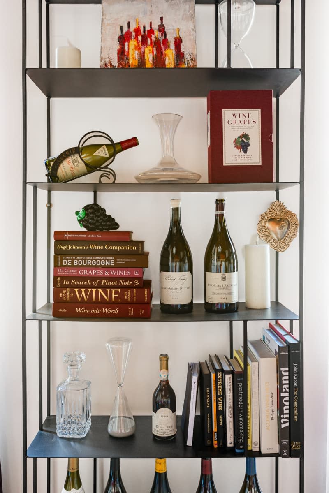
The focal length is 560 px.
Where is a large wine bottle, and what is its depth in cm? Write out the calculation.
Position in the image: (221, 267)
Endpoints: (220, 198), (221, 312)
Apparent size = sqrt((221 - 220)^2 + (312 - 198)^2) = 114 px
Physical size: about 32.3 cm
Depth = focal length * physical size / apparent size = 560 * 32.3 / 114 = 158.7 cm
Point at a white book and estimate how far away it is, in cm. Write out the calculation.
Position in the image: (267, 396)
Endpoints: (260, 339), (271, 452)
Apparent size = sqrt((271 - 260)^2 + (452 - 339)^2) = 114 px
Physical size: about 30.1 cm
Depth = focal length * physical size / apparent size = 560 * 30.1 / 114 = 147.9 cm
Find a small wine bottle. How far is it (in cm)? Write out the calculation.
Position in the image: (175, 268)
Endpoints: (174, 199), (176, 312)
Apparent size = sqrt((176 - 174)^2 + (312 - 199)^2) = 113 px
Physical size: about 31.9 cm
Depth = focal length * physical size / apparent size = 560 * 31.9 / 113 = 158.1 cm
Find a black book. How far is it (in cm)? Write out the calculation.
Position in the image: (237, 404)
Endpoints: (235, 358), (240, 451)
Apparent size = sqrt((240 - 235)^2 + (451 - 358)^2) = 93 px
Physical size: about 25.2 cm
Depth = focal length * physical size / apparent size = 560 * 25.2 / 93 = 151.7 cm
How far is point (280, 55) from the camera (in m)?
1.67
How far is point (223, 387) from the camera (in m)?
1.50
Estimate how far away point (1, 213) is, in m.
1.70
